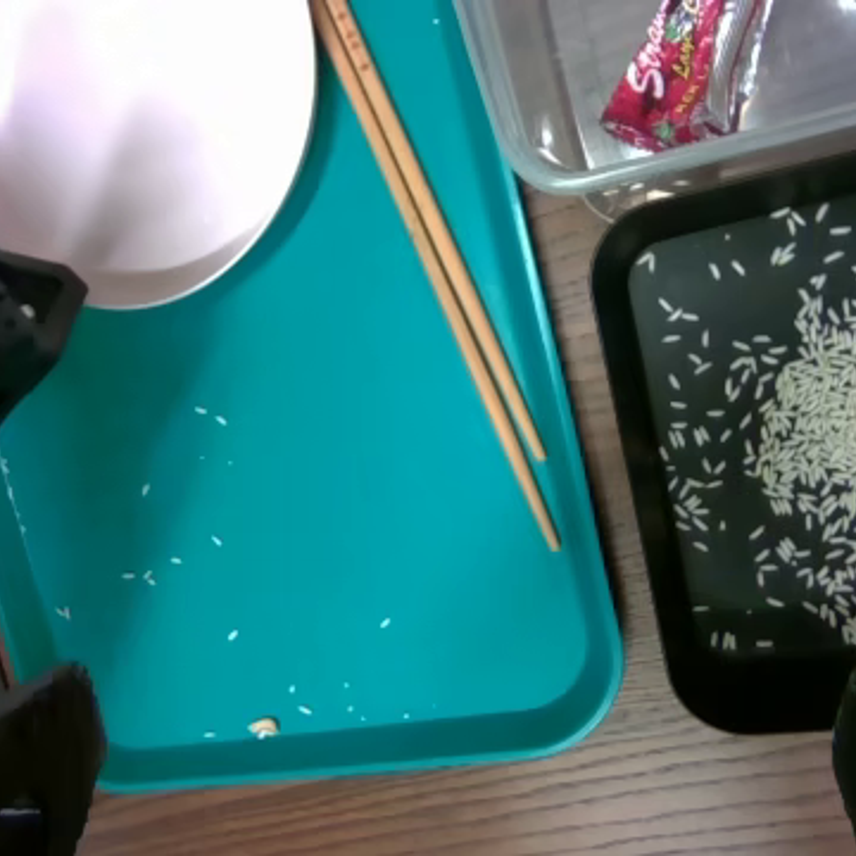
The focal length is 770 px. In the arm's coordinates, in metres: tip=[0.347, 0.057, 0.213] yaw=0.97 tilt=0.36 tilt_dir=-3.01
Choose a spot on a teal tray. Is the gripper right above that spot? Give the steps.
Teal tray: pixel (426, 628)
Where the gripper would land: (599, 427)
Gap right in the image ≈ -0.071 m
Gap up in the image ≈ -0.092 m
Image right, in the arm's axes = (cos(yaw), sin(yaw)) = (cos(0.97), sin(0.97)) = (0.565, 0.825)
Image up, in the arm's axes = (-sin(yaw), cos(yaw)) = (-0.825, 0.565)
Move = gap right · image right + gap up · image up = -0.071 · (0.565, 0.825) + (-0.092) · (-0.825, 0.565) = (0.036, -0.111) m
Goal = tip + move = (0.347, 0.057) + (0.036, -0.111) = (0.383, -0.054) m
Distance to move = √(0.036² + (-0.111)²) = 0.117 m
Lined up (within 0.02 m)? 0.117 ≥ 0.02, so no
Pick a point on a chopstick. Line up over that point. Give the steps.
Chopstick: pixel (367, 108)
Where the gripper would land: (599, 427)
Gap right in the image ≈ -0.094 m
Gap up in the image ≈ 0.123 m
Image right, in the arm's axes = (cos(yaw), sin(yaw)) = (cos(0.97), sin(0.97)) = (0.565, 0.825)
Image up, in the arm's axes = (-sin(yaw), cos(yaw)) = (-0.825, 0.565)
Move = gap right · image right + gap up · image up = -0.094 · (0.565, 0.825) + 0.123 · (-0.825, 0.565) = (-0.155, -0.008) m
Goal = tip + move = (0.347, 0.057) + (-0.155, -0.008) = (0.192, 0.049) m
Distance to move = √((-0.155)² + (-0.008)²) = 0.155 m
Lined up before moving (within 0.02 m)? 0.155 ≥ 0.02, so no
